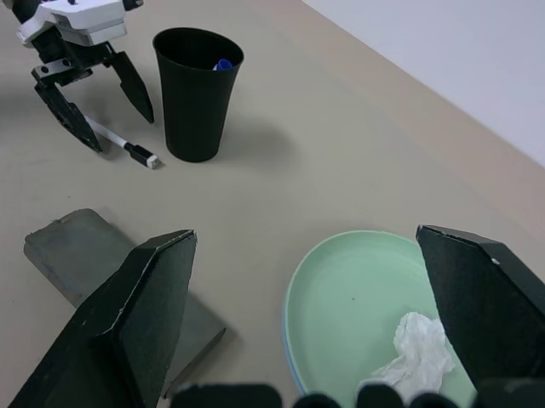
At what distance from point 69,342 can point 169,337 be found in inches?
1.09

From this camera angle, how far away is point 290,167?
39.7cm

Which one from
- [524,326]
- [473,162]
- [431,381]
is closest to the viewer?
[524,326]

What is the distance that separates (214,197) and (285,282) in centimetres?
11.3

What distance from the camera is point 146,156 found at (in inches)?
13.40

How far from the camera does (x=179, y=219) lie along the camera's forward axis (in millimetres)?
310

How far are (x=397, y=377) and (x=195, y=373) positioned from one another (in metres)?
0.147

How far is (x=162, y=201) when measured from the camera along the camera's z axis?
0.320 m

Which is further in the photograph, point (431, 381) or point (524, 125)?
point (524, 125)

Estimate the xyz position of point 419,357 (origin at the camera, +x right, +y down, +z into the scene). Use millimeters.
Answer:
(120, 121, 262)

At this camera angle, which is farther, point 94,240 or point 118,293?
point 94,240

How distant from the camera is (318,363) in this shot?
0.245 meters

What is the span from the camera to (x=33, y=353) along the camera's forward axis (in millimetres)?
219

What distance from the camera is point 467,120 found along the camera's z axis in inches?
23.52

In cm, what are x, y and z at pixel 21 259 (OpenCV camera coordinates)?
(-19.2, 4.3, 25.8)

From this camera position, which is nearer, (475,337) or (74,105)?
(475,337)

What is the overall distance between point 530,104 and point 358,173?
39.1cm

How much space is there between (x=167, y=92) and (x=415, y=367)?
314 millimetres

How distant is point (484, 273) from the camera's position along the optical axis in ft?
0.238

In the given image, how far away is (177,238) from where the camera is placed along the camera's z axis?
0.092 meters

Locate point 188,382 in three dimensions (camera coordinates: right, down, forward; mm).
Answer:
(-53, 119, 223)

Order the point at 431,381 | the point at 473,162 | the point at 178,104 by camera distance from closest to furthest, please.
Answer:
the point at 431,381
the point at 178,104
the point at 473,162

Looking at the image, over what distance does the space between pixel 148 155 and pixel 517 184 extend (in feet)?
1.729
